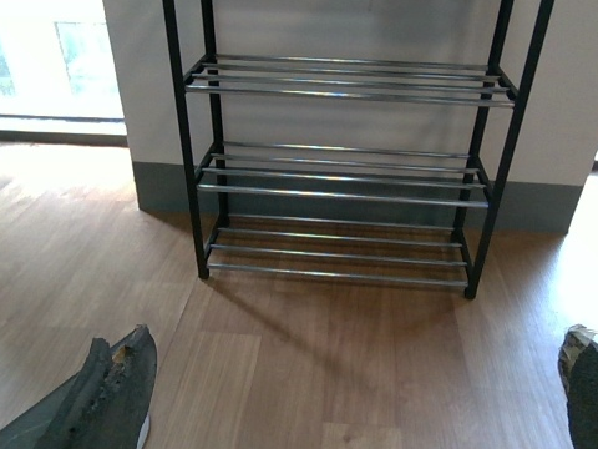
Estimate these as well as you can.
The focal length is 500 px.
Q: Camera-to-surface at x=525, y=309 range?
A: Around 84.4 centimetres
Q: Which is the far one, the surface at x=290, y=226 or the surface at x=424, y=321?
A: The surface at x=290, y=226
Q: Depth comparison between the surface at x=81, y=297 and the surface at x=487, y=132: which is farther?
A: The surface at x=487, y=132
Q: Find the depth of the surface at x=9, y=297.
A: Around 89.2 centimetres
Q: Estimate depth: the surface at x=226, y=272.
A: Around 94.8 centimetres
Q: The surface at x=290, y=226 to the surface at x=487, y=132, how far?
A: Around 46.7 centimetres
